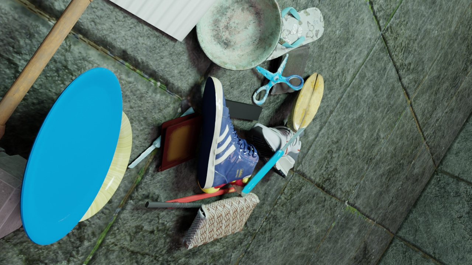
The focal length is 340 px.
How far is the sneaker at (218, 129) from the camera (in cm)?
68.5
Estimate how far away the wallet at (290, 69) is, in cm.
79.9
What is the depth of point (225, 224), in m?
0.787
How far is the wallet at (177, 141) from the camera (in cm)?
66.8
